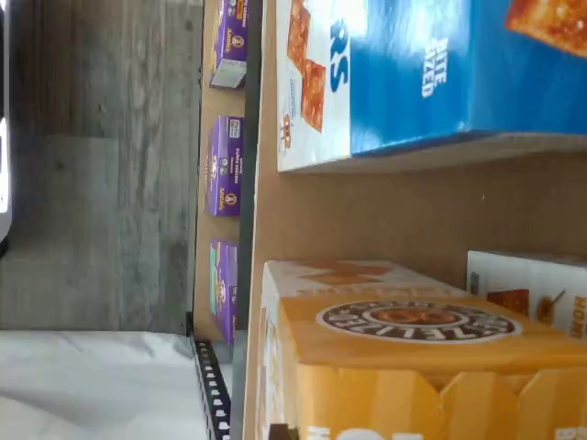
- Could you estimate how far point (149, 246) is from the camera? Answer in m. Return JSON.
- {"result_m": 1.015}
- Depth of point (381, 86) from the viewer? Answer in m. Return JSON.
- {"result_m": 0.166}
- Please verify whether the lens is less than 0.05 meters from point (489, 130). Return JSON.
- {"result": false}
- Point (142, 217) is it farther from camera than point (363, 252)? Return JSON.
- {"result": true}
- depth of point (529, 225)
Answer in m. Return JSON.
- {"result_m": 0.364}
